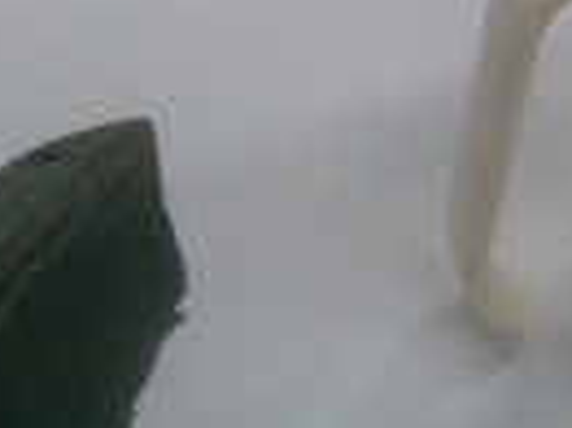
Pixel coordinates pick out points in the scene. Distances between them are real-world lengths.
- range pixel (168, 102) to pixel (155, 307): 17.8 centimeters
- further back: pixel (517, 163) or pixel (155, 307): pixel (517, 163)
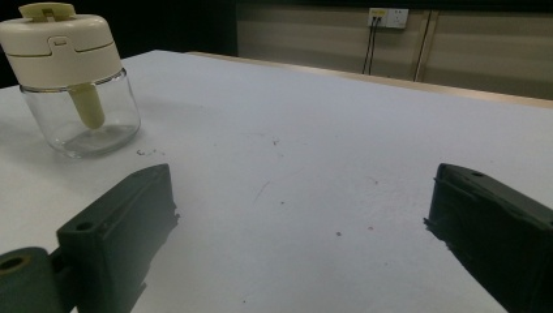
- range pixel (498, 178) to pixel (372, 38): 137.7 centimeters
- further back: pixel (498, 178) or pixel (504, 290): pixel (498, 178)
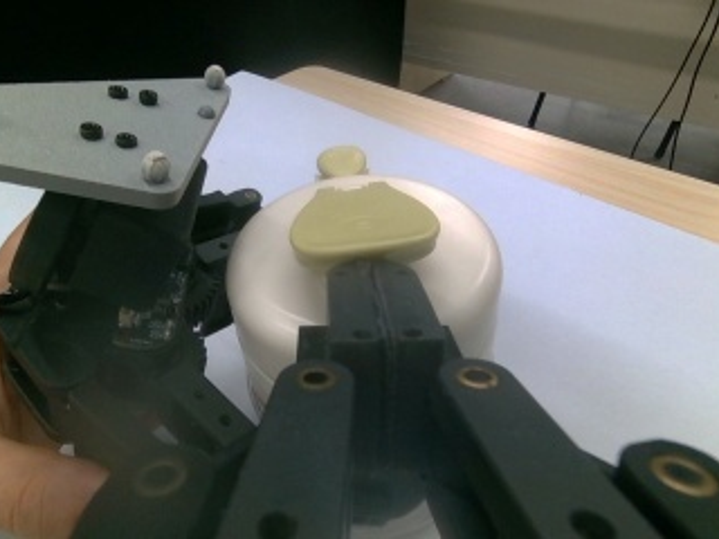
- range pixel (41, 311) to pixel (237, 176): 28.6 centimeters
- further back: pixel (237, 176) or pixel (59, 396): pixel (237, 176)
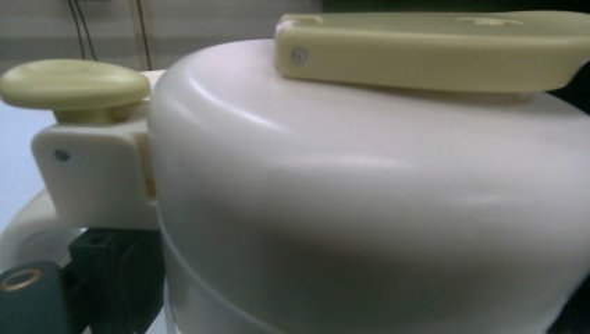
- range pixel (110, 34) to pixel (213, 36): 42.9 centimeters
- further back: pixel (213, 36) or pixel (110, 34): pixel (213, 36)
